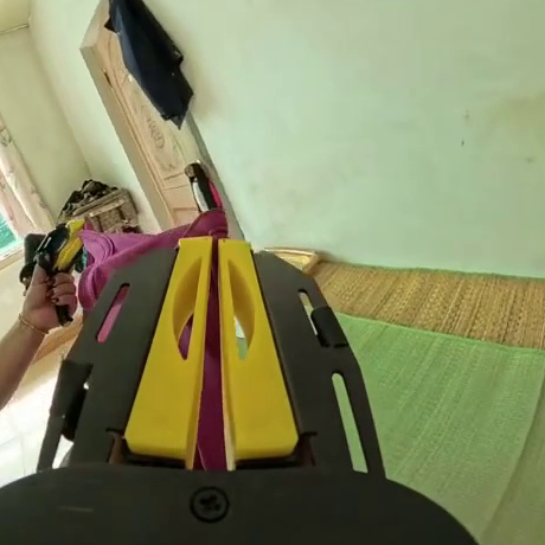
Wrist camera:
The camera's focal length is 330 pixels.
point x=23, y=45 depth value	96.4 inches
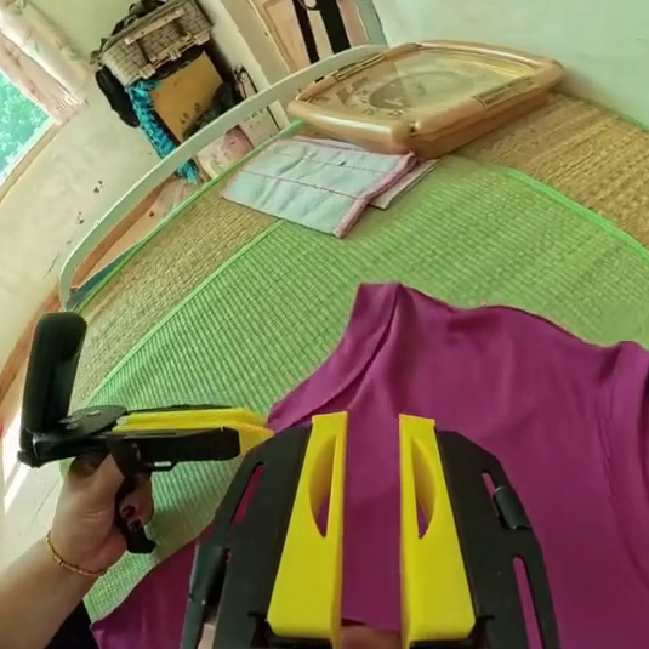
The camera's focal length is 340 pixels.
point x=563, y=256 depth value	13.2 inches
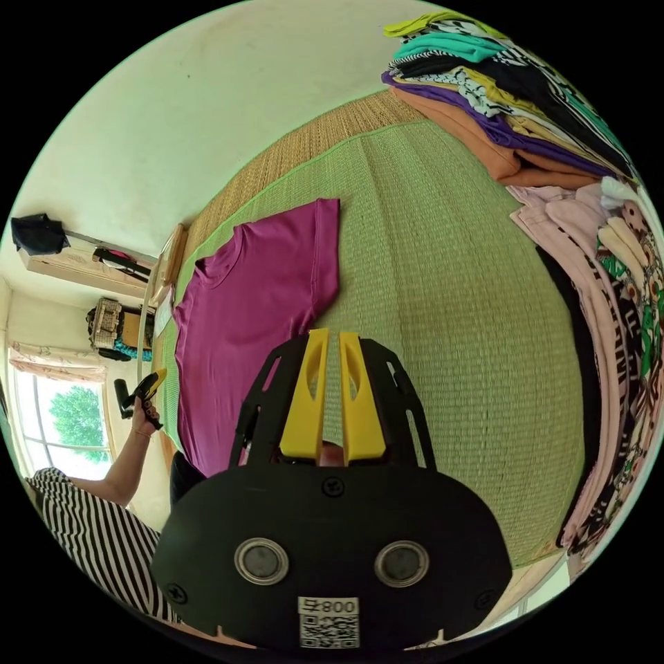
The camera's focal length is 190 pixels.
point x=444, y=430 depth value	7.2 inches
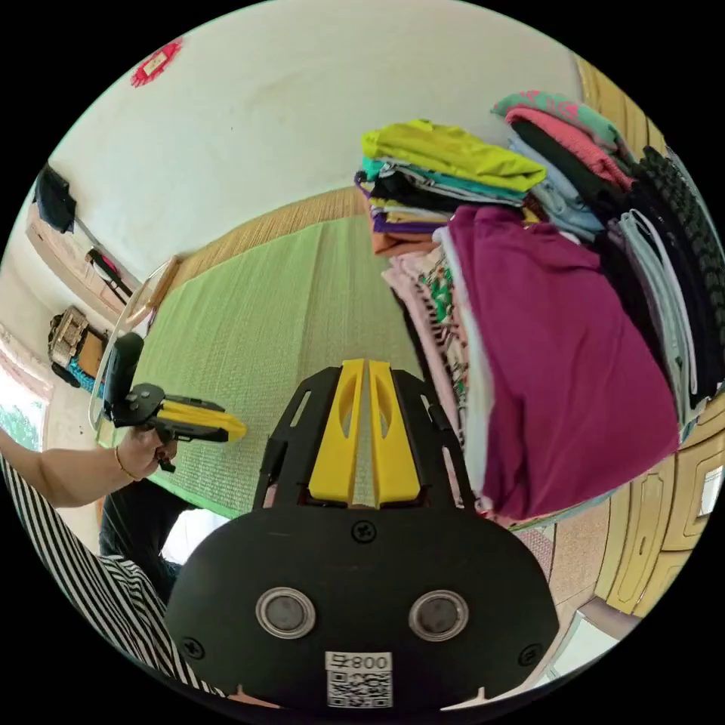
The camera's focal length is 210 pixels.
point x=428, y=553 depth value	1.5 inches
